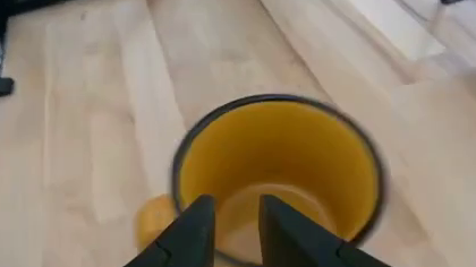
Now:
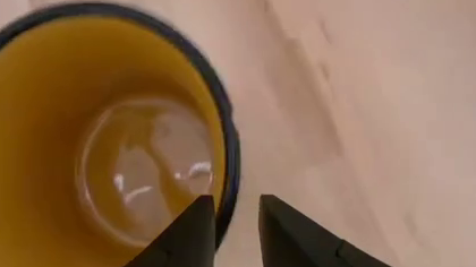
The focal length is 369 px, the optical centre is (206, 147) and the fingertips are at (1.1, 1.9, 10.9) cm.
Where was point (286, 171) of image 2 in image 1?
[387, 250]
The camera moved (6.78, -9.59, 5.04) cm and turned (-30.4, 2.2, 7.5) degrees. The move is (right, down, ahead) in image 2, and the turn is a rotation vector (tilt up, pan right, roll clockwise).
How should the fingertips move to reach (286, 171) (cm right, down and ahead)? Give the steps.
Same point in image 1: (387, 250)
Lens distortion: small
Without the rotation = (387, 250) rotated by (30.4, -2.2, -7.5) degrees = (370, 26)
Parallax in y = 26 - 171 = -145 px
Pixels from centre = 26 - 147 = -121 px
Depth = (focal length × move down - pixels from centre × move ahead) / parallax = (369 × (-9.59) - (-121) × 5.04) / (-145) = (-3538.71 - (-609.84)) / (-145) = -2928.87 / (-145) = 20.2 cm
Right of the camera = (x - centre x) × depth / focal length = (286 - 206) × 20.2 / 369 = 4.4 cm
Down from the camera = (y - centre y) × depth / focal length = (171 - 147) × 20.2 / 369 = 1.3 cm
Offset = (right, down, depth) - fingertips = (4.4, 1.3, 20.2) - (1.1, 1.9, 10.9) = (3.3, -0.6, 9.3) cm
Is that point where the fingertips would close? no
